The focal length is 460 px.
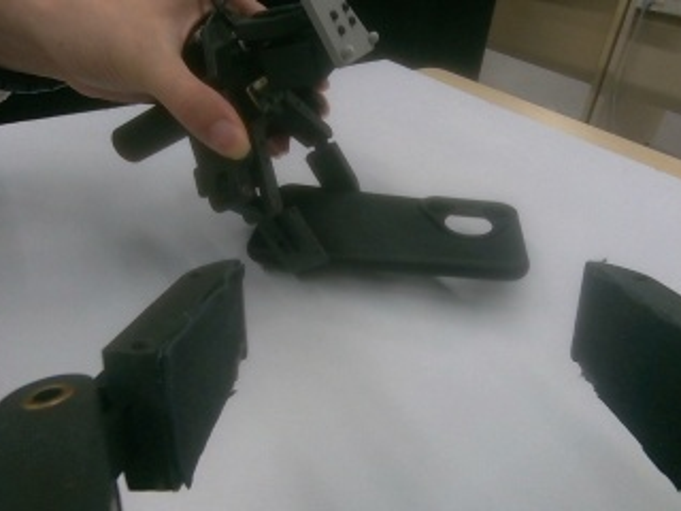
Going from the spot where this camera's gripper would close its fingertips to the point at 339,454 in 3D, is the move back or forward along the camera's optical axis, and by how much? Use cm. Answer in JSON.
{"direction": "forward", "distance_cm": 8.7}

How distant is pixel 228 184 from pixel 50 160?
0.870ft

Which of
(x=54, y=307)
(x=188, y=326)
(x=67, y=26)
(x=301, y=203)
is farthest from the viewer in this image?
(x=301, y=203)

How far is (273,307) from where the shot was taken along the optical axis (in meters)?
0.27

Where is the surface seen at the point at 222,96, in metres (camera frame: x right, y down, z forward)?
(-0.055, -0.075, 0.221)

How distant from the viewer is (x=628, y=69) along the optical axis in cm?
149.0

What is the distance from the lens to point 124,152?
283mm

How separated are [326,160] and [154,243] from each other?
0.422 feet

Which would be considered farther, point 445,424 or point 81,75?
point 81,75

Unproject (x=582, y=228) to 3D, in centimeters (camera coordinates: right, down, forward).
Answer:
(17.9, -2.0, 33.1)

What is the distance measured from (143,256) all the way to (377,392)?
180 millimetres

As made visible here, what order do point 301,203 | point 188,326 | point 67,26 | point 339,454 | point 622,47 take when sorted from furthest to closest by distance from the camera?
point 622,47, point 301,203, point 67,26, point 339,454, point 188,326

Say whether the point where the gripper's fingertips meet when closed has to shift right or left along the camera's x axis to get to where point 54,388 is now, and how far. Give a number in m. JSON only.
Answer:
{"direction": "left", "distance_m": 0.055}

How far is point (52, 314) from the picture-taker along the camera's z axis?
26.7cm

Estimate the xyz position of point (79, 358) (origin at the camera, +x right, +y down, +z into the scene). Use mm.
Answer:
(-132, 52, 242)

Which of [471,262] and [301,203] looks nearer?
[471,262]

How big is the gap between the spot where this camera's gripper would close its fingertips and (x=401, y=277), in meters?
0.18

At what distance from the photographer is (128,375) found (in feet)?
0.22

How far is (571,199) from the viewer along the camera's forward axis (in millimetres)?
365

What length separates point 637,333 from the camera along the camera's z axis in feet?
0.26

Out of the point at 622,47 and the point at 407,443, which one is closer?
the point at 407,443

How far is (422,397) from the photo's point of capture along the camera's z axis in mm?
220

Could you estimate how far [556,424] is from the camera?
0.680 feet

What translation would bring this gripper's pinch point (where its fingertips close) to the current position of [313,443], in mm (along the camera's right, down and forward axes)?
(-27, 76, 91)

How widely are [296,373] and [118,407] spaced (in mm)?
170

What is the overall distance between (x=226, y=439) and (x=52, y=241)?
7.99 inches

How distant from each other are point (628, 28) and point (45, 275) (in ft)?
5.79
